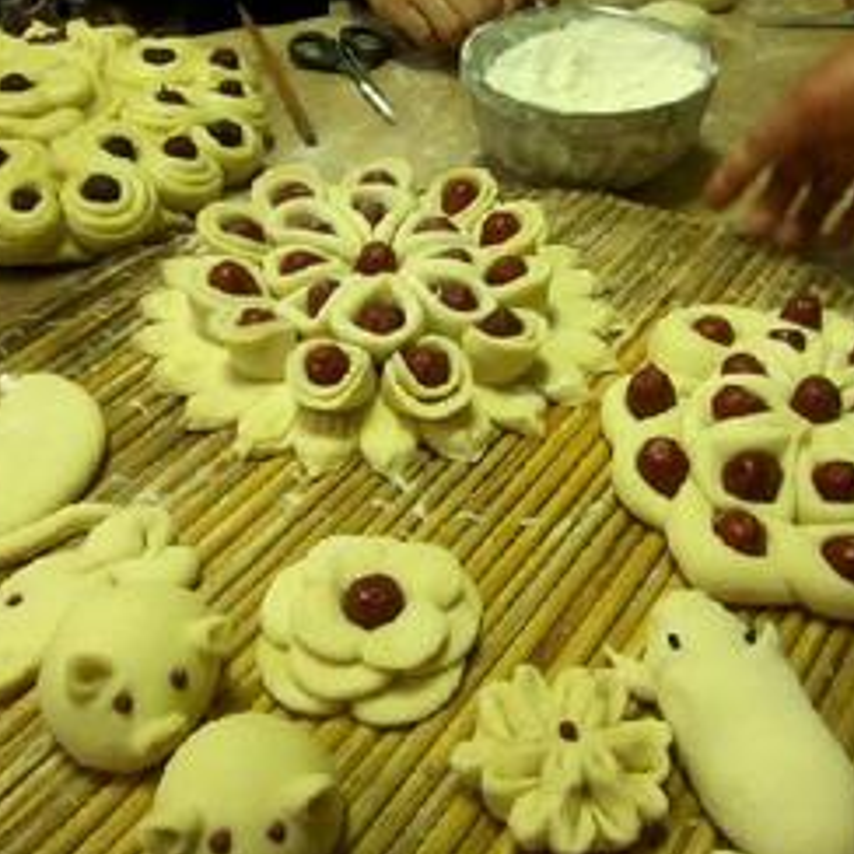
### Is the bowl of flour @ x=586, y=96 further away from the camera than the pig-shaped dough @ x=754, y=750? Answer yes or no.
yes

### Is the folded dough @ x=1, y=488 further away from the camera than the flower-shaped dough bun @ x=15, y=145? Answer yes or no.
no

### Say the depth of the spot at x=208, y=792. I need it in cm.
59.9 cm

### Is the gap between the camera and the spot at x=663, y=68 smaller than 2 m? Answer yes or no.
yes

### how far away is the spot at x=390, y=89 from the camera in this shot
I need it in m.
1.097 m

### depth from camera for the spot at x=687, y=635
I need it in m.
0.682 m

